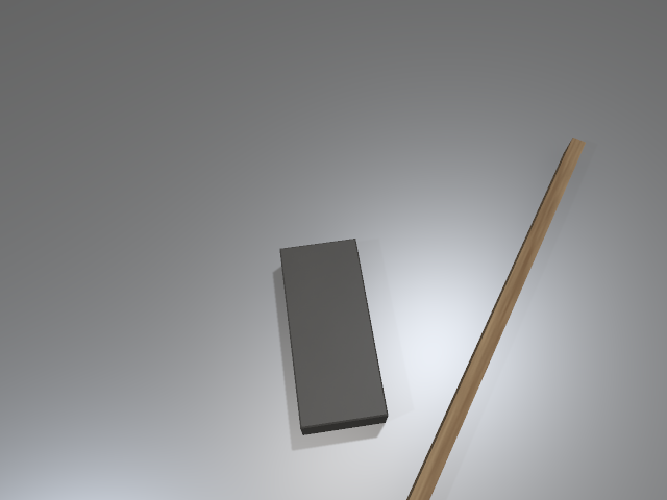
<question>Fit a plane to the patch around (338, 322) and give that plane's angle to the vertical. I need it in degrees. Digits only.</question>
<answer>90</answer>
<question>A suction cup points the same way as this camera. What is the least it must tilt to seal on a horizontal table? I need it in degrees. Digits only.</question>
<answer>26</answer>
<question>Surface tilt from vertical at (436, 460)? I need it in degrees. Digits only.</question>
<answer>90</answer>
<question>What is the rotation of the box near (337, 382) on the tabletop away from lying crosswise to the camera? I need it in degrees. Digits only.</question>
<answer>82</answer>
